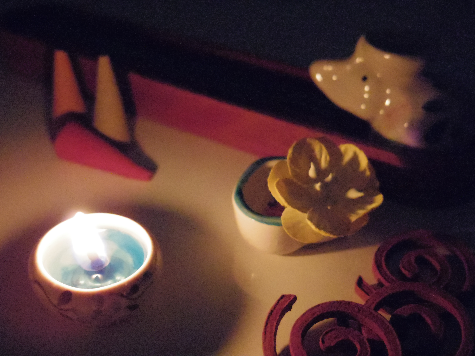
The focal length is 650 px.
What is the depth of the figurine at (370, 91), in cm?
19.8
